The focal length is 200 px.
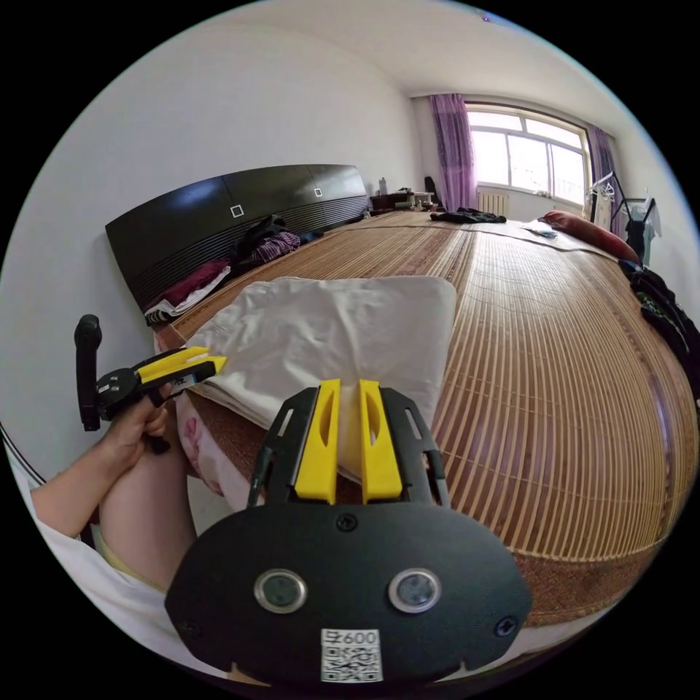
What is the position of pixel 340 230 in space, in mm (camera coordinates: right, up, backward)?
(-55, 807, -1135)

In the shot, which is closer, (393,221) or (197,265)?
(197,265)

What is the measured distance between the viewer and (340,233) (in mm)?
1030

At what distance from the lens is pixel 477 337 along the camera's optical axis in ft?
0.857

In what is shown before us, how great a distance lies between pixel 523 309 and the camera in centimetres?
28.7

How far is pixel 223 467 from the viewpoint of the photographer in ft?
0.658

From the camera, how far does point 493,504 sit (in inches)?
4.64

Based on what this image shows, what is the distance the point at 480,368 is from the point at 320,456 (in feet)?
0.759

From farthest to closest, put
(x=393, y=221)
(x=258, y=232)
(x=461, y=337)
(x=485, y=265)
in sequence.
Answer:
(x=393, y=221)
(x=258, y=232)
(x=485, y=265)
(x=461, y=337)

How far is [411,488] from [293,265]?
0.800 metres

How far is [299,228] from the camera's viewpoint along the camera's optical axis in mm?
1358

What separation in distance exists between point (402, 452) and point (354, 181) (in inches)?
94.87

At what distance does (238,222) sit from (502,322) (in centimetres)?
144.6

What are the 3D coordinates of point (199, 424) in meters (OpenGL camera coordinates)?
(-0.225, -0.098, -0.251)

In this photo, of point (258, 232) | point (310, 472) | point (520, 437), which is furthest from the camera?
point (258, 232)

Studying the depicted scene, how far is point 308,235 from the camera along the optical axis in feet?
3.462

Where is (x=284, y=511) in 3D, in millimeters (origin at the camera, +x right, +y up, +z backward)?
(-18, -42, -46)

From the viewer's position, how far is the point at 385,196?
6.091 feet

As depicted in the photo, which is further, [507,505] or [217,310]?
[217,310]

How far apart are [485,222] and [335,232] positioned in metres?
0.930

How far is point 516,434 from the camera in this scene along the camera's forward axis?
0.153 metres

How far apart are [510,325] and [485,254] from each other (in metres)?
0.386
